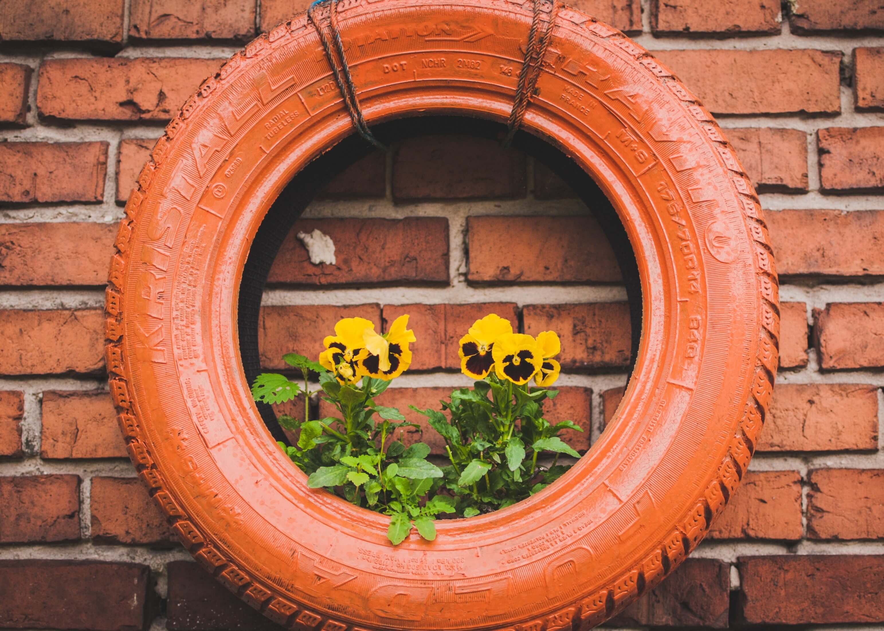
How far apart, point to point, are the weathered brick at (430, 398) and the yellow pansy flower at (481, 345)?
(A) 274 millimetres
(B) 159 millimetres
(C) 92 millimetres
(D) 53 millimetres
B
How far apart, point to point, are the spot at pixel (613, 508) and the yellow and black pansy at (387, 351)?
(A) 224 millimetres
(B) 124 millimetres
A
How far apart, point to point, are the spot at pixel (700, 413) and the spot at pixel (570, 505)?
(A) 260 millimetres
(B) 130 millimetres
B
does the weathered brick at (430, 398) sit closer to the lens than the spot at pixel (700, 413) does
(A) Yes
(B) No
B
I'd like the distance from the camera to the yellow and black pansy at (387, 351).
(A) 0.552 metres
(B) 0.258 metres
A
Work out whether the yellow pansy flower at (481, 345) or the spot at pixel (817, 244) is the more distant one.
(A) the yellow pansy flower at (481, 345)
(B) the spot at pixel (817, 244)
B
